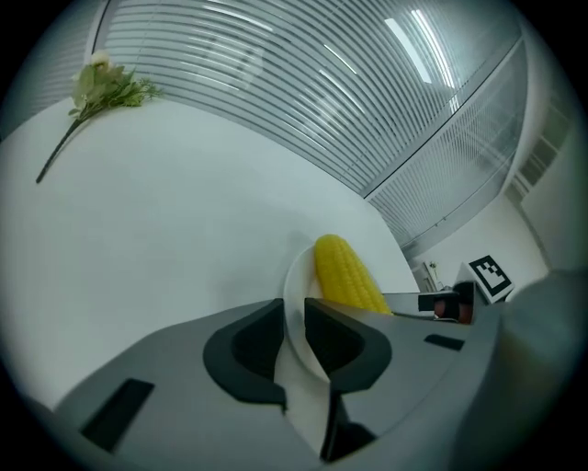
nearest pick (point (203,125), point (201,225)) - point (201,225)
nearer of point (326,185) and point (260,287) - point (260,287)
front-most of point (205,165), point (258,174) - point (205,165)
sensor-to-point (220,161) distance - 16.7 cm
